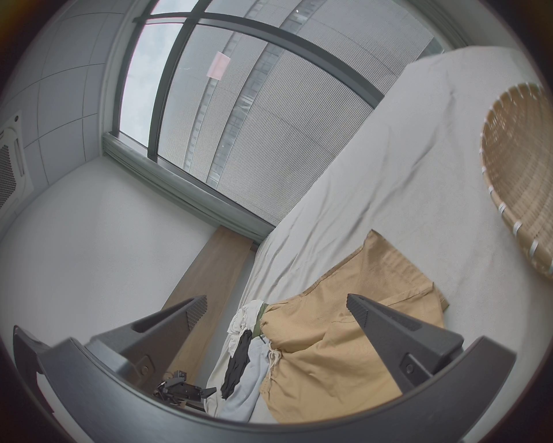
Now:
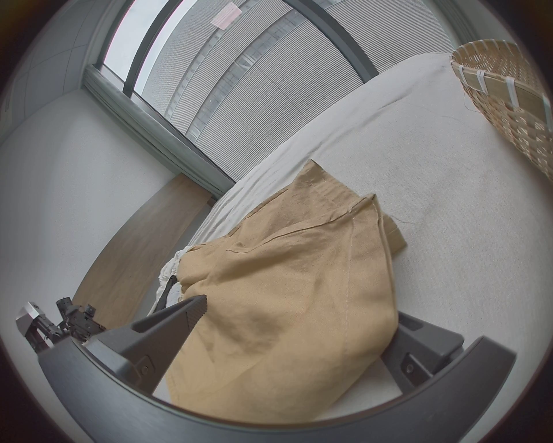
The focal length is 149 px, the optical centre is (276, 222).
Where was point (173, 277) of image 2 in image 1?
[247, 332]
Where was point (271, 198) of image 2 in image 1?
[342, 262]
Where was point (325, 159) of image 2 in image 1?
[380, 225]
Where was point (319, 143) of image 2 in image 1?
[366, 201]
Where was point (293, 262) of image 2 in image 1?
hidden
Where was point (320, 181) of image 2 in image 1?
[386, 251]
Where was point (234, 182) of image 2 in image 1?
[273, 225]
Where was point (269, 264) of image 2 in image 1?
hidden
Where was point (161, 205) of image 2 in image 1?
[209, 259]
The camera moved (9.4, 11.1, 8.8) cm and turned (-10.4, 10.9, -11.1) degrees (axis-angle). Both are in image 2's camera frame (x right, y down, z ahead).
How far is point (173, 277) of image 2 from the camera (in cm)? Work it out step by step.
Same point in image 1: (247, 332)
Lens distortion: too large to triangulate
Estimated depth ≈ 48.9 cm
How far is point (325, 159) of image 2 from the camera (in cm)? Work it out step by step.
Same point in image 1: (380, 225)
Lens distortion: too large to triangulate
Estimated depth ≈ 27.1 cm
